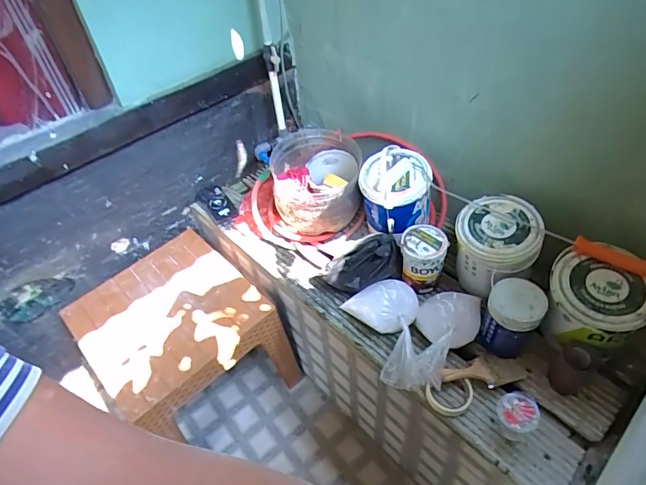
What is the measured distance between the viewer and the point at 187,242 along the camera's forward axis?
1390mm

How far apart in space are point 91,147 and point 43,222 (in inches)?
9.36

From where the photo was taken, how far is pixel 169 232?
54.06 inches

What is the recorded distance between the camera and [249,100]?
4.205 feet

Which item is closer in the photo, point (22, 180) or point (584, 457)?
point (584, 457)

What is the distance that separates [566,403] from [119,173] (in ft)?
3.850

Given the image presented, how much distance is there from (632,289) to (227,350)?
3.034ft

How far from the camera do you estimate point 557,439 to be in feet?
2.905

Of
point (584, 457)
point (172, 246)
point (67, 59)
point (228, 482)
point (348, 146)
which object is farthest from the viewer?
point (172, 246)

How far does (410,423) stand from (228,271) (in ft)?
2.141

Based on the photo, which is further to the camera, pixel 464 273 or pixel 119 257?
pixel 119 257

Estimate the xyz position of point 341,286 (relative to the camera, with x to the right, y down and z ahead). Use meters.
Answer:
(0.046, 0.109, 1.093)

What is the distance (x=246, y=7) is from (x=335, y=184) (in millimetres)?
518

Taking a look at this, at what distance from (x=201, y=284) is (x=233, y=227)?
0.630 feet

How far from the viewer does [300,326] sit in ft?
4.263

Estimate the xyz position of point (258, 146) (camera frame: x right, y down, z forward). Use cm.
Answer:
(-19.5, -29.0, 132.8)

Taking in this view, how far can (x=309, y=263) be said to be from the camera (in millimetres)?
1215

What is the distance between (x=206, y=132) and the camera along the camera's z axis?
1260mm

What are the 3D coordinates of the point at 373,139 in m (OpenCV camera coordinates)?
(0.147, -0.298, 1.261)

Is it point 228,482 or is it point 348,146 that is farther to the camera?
point 348,146

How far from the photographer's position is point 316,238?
1.236m

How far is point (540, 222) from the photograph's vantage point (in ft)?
3.105

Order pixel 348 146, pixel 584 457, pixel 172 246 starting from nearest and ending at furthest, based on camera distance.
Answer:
1. pixel 584 457
2. pixel 348 146
3. pixel 172 246
